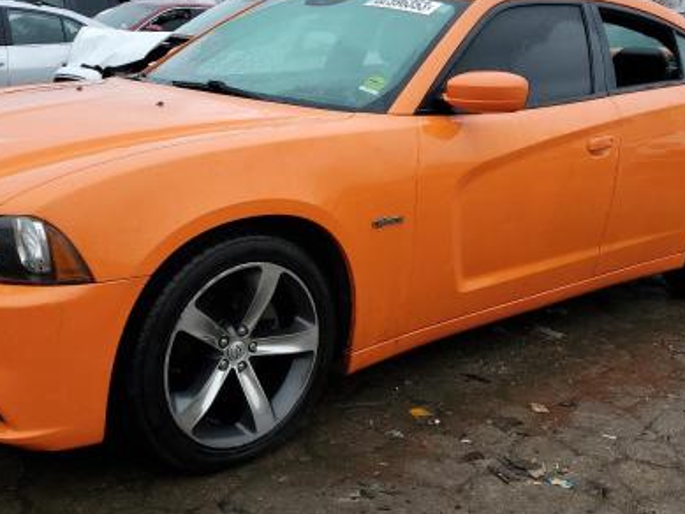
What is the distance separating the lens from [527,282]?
11.9 feet

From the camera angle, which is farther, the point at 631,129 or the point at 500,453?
the point at 631,129

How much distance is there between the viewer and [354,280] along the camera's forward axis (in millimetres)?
2952

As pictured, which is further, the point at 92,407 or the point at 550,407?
the point at 550,407

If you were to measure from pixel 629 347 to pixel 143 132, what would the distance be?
2.54 metres

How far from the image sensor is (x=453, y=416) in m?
3.31

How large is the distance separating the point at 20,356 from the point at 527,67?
7.57 feet

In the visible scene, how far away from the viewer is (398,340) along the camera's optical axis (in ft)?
10.6

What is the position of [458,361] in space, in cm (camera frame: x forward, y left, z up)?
(382, -49, -44)

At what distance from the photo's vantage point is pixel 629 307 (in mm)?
4776

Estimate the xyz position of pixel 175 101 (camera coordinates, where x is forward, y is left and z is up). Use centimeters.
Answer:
(321, 60, 56)

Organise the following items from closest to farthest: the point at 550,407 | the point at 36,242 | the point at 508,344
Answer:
the point at 36,242, the point at 550,407, the point at 508,344

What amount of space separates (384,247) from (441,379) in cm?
85

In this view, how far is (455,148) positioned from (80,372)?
153 centimetres

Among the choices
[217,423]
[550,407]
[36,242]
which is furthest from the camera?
[550,407]

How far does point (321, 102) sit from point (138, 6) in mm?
9319

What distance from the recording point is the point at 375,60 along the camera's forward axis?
11.0 ft

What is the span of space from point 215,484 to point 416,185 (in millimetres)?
1180

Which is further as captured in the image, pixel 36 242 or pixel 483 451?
pixel 483 451

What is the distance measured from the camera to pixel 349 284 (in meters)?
2.96

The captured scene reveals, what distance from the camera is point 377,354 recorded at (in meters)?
3.17

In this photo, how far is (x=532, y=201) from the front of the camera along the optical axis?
11.4 ft

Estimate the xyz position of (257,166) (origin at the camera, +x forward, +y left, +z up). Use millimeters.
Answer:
(2664, 252, 270)
